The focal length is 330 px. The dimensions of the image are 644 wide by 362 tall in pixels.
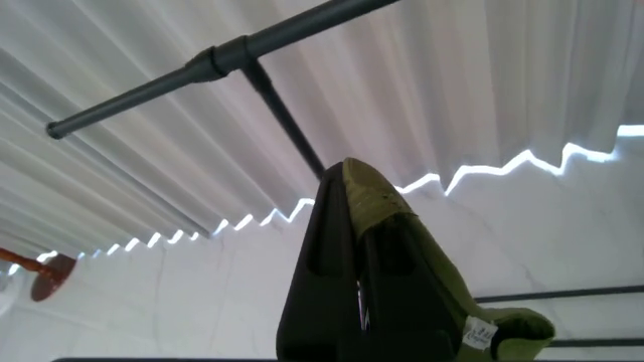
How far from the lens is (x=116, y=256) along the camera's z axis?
2.223m

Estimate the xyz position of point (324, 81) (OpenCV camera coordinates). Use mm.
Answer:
(24, -343, 1123)

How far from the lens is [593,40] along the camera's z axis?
0.952m

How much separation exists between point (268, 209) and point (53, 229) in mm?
1455

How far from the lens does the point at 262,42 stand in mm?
359

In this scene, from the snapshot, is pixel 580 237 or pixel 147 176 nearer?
pixel 580 237

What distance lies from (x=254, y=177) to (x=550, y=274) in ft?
4.017

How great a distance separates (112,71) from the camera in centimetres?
112.0

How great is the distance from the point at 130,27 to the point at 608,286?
5.496 ft

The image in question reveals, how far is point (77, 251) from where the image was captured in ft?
7.528

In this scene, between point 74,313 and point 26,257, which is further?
point 26,257

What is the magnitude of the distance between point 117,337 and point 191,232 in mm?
664

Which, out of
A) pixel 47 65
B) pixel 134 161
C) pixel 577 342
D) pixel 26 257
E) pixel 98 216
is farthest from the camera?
pixel 26 257

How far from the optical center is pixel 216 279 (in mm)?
1715

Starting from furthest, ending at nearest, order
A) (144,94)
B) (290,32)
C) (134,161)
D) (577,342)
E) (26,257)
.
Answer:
(26,257)
(134,161)
(577,342)
(144,94)
(290,32)

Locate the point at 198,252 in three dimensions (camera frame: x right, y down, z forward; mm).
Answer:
(-685, 411, 1889)

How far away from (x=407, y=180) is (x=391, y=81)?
553 millimetres

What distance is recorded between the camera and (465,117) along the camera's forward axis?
1.222 metres

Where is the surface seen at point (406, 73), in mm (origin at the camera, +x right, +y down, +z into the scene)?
(291, -355, 1073)

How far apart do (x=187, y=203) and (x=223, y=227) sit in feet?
0.912

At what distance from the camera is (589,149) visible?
4.132 ft

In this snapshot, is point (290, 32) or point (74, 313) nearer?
point (290, 32)

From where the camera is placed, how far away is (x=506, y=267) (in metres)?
1.172
